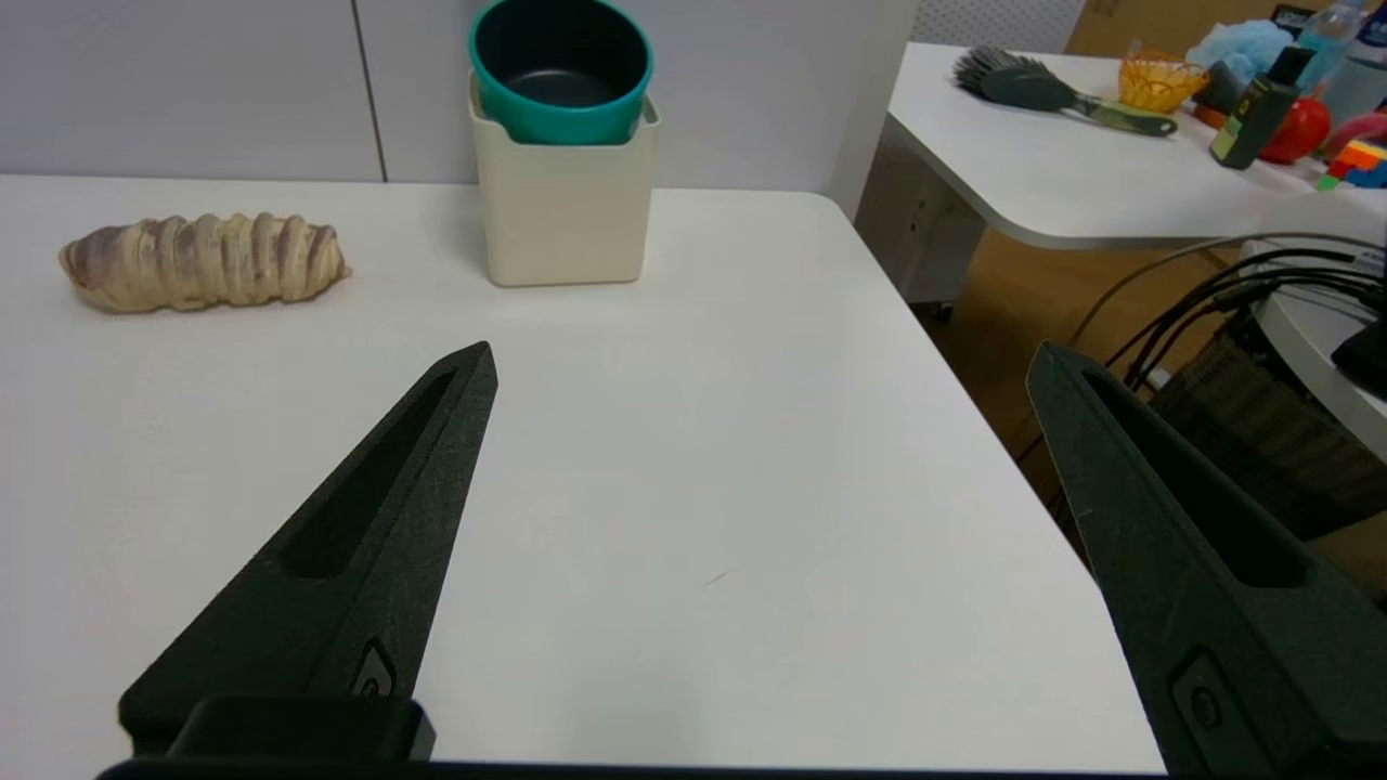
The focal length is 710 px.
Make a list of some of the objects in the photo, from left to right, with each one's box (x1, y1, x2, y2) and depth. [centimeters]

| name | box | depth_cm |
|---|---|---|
| beige ridged croissant | [59, 213, 350, 312] | 42.6 |
| white plastic container | [469, 75, 659, 286] | 47.4 |
| teal cup | [469, 0, 653, 145] | 49.8 |
| green brush | [955, 47, 1177, 136] | 95.2 |
| orange basket | [1119, 50, 1209, 114] | 99.1 |
| light blue cloth | [1187, 21, 1294, 89] | 101.9 |
| dark green bottle | [1209, 47, 1315, 170] | 88.0 |
| red tomato | [1259, 98, 1332, 164] | 92.3 |

